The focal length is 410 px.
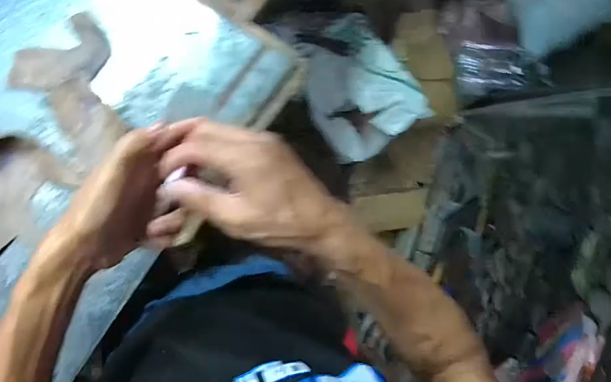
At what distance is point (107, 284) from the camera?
1.519 feet

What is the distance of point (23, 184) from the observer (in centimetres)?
44.2

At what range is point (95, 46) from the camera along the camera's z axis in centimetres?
49.6

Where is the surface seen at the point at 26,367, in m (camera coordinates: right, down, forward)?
(-0.215, 0.136, 0.244)

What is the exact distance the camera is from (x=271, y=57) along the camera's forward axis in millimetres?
551

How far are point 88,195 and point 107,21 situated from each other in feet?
1.254

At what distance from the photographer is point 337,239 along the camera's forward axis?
11.85 inches

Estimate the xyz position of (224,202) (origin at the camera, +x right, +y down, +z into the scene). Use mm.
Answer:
(-56, 8, 282)

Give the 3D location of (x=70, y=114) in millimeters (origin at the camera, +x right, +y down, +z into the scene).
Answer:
(-291, -109, 457)

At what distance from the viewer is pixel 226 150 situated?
286 millimetres

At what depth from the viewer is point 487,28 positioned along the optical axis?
1832 millimetres

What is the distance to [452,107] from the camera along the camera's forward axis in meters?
1.622

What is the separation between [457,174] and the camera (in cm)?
164.2

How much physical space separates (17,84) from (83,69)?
104 mm
